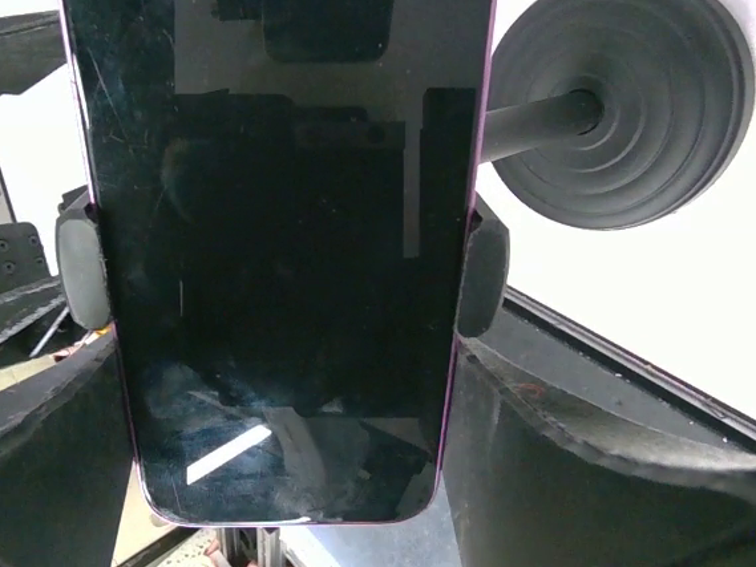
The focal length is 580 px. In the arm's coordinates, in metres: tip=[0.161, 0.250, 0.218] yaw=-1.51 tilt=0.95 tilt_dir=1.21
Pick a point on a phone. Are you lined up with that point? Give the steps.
Phone: pixel (319, 222)
Spot straight below the gripper: (648, 153)
Offset right in the image ≈ 0.031 m, after correcting for the viewing angle (in raw pixels, the point is left of the landing spot)
Offset up in the image ≈ 0.048 m, after correcting for the viewing angle (in raw pixels, the point is below the landing spot)
Image right, in the arm's axes = (cos(yaw), sin(yaw)) = (cos(-1.51), sin(-1.51)) = (0.061, -0.998)
Image up, in the arm's axes = (-sin(yaw), cos(yaw)) = (0.998, 0.061)
Move = offset right · image right + offset up · image up = 0.031 · (0.061, -0.998) + 0.048 · (0.998, 0.061) = (0.050, -0.028) m
Goal = tip + move = (0.161, 0.250) + (0.050, -0.028) = (0.211, 0.222) m
Distance to move = √(0.050² + (-0.028)²) = 0.057 m
Lined up (within 0.02 m)? 0.057 ≥ 0.02, so no
